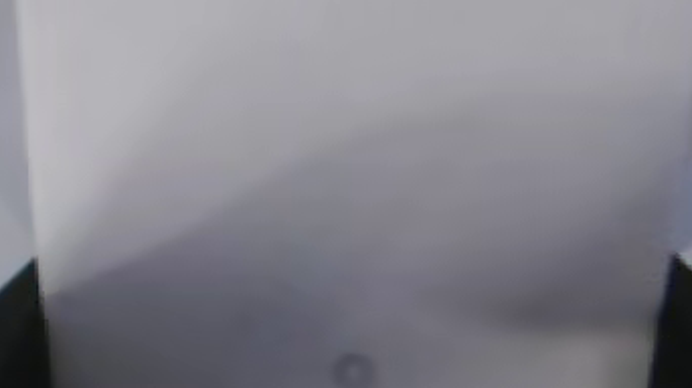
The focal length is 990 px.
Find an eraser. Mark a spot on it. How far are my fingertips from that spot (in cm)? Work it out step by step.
Where the fingertips would meet: pixel (347, 296), depth ≈ 12.1 cm
Eraser: pixel (363, 87), depth ≈ 8.9 cm
Forward = object depth − fingertip depth = 8.9 − 12.1 = -3.2 cm
Right of the fingertips ≈ 0.2 cm
Down from the fingertips ≈ -2.5 cm
Distance = √(forward² + right² + down²) = √((-3.2)² + 0.2² + (-2.5)²) = 4.1 cm
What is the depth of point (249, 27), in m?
0.087
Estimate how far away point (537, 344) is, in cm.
9.8
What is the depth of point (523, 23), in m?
0.087
